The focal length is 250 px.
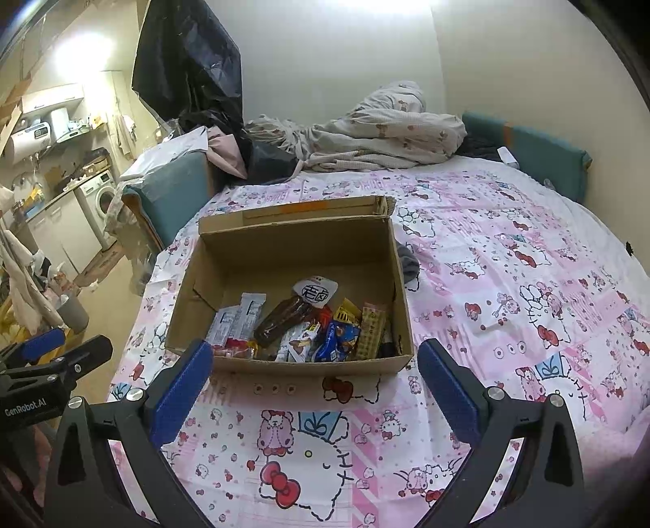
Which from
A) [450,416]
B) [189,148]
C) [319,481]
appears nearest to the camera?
[450,416]

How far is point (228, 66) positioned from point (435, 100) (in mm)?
1369

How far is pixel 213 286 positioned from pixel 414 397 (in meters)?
0.335

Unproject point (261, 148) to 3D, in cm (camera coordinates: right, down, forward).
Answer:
(-22.6, -51.1, 95.2)

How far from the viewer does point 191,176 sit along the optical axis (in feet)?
2.504

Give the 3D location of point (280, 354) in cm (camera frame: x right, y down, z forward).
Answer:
(-4.3, 10.6, 30.1)

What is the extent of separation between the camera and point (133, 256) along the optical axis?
0.796 meters

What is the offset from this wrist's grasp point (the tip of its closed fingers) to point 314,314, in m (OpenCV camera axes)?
(-0.002, 0.025, 0.209)

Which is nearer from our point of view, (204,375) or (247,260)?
(204,375)

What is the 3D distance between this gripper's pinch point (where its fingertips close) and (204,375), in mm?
61

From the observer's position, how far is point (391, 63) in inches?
46.53

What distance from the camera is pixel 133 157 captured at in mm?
2332

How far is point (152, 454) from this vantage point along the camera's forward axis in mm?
43

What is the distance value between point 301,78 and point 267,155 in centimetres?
83.7

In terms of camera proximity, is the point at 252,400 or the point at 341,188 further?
the point at 341,188

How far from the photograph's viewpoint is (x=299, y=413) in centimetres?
26.8

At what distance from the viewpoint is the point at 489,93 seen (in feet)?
2.849

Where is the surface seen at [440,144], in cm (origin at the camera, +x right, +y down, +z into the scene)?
(55.3, -55.3, 90.0)

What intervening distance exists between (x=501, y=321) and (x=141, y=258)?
0.969 m

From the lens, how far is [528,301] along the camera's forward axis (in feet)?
0.985

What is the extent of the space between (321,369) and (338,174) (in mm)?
845

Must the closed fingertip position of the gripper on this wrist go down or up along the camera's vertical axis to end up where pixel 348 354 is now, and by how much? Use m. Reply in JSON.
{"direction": "down", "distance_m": 0.065}

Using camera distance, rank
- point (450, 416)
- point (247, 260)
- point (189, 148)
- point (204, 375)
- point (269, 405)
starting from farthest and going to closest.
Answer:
point (189, 148), point (247, 260), point (269, 405), point (204, 375), point (450, 416)

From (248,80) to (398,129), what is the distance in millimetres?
1108

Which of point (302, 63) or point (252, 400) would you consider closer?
point (252, 400)

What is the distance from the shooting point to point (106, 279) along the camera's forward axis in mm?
1561

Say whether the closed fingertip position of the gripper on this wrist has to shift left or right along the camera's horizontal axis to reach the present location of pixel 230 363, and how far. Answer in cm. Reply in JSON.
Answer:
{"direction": "left", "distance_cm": 9.5}
